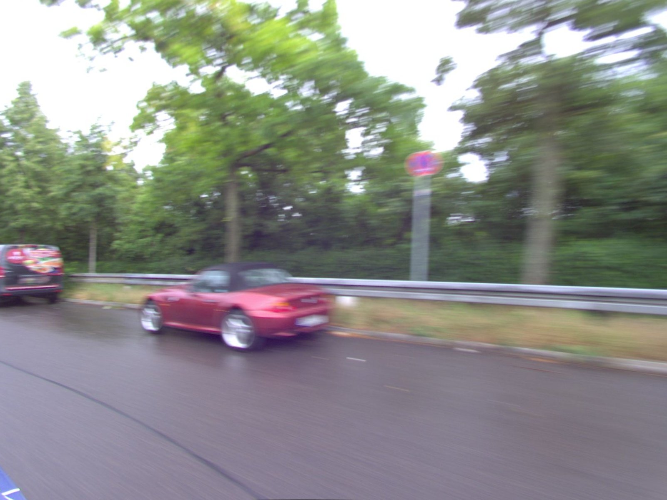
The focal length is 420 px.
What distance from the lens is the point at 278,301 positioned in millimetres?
5895

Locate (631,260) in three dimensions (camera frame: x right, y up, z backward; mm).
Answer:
(5931, -204, -8717)

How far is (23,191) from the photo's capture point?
52.4ft

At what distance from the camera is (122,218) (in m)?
14.3

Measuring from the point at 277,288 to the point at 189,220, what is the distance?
12.8 metres

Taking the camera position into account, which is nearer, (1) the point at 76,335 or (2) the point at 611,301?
(2) the point at 611,301

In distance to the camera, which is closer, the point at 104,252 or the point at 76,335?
the point at 76,335

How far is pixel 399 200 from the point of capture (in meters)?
12.2

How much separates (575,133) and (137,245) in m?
17.1

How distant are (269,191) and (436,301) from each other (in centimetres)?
1101

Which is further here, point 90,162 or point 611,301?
point 90,162

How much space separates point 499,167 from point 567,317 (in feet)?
23.8

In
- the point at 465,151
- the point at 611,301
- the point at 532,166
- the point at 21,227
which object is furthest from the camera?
the point at 21,227

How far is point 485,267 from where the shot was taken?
10165mm

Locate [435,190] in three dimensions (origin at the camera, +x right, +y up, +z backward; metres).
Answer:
(2.77, 1.58, -11.52)

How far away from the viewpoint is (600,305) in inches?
227

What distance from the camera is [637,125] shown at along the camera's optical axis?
6.87 m

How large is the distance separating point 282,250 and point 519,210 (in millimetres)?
7610

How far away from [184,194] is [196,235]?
4.13 m

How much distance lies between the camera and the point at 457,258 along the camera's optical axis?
10562 mm

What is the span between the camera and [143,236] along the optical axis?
1877 centimetres

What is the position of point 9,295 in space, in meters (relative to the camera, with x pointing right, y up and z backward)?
(-9.57, -1.30, -11.70)

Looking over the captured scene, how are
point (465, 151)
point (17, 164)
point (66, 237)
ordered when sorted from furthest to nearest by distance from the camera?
point (66, 237), point (17, 164), point (465, 151)
